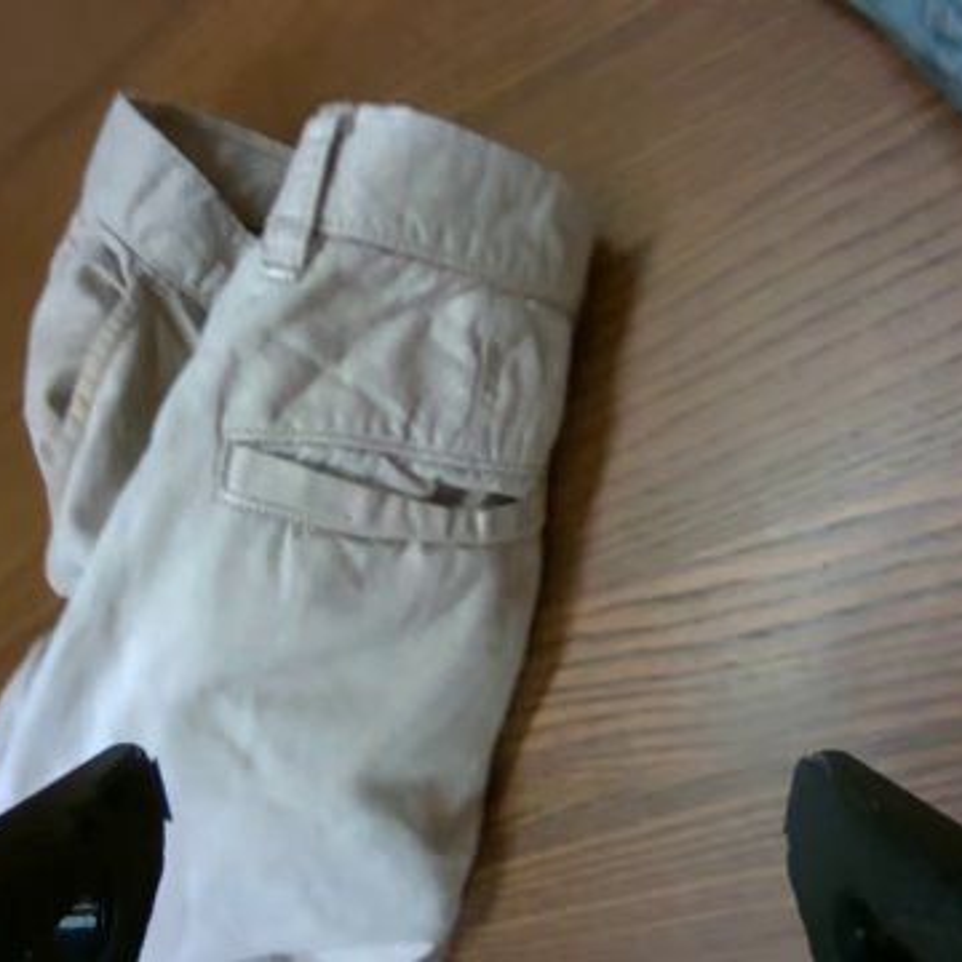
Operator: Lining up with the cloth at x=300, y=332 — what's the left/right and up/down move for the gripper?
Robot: Adjust 4.9 centimetres left and 0.8 centimetres up.
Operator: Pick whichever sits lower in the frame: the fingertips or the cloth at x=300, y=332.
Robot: The fingertips are lower in the frame.
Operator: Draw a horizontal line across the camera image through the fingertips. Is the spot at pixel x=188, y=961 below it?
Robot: Yes.
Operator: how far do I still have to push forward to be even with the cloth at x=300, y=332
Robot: 16.3 centimetres or so.
